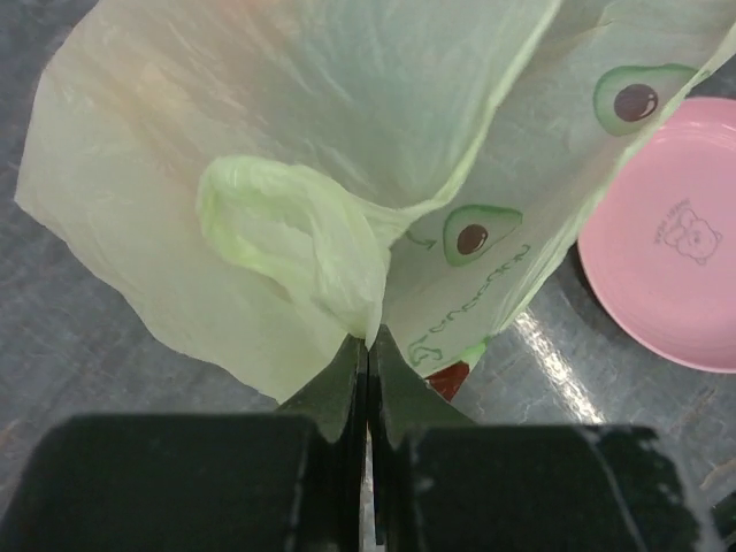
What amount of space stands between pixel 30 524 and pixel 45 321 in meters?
0.392

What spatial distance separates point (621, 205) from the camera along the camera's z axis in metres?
0.339

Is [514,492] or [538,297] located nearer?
[514,492]

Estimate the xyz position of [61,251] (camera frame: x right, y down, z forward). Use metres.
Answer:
(-0.246, -0.021, 0.350)

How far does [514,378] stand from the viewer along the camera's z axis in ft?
1.090

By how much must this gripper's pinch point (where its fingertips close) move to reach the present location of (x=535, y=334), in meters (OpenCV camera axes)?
(0.122, 0.023, 0.187)

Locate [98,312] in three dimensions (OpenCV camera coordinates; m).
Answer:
(-0.213, 0.026, 0.344)

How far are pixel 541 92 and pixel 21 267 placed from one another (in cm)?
40.4

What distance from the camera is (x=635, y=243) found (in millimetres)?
337

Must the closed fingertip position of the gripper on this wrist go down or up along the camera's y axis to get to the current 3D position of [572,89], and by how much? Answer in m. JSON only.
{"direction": "up", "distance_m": 0.135}

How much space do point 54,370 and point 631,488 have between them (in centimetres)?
40.8

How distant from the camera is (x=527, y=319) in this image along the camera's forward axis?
1.109 ft

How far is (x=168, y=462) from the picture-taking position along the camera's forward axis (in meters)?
0.031

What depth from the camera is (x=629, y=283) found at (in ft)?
1.087

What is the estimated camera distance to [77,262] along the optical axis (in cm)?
34.9

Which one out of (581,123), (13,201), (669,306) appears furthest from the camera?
(13,201)

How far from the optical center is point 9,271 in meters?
0.350

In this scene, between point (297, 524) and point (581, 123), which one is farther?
point (581, 123)

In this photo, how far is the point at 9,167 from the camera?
0.360 metres

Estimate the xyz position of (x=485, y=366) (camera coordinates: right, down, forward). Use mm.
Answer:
(82, 66, 334)

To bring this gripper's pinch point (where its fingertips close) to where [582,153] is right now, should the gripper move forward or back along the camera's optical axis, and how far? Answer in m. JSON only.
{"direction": "forward", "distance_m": 0.119}

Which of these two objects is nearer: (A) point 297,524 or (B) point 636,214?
(A) point 297,524

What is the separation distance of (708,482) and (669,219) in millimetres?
194

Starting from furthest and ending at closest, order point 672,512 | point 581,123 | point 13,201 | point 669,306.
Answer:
point 13,201
point 669,306
point 581,123
point 672,512

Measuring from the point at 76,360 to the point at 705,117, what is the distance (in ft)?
1.673

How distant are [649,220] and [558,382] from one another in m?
0.142

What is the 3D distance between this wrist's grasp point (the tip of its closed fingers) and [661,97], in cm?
22.5
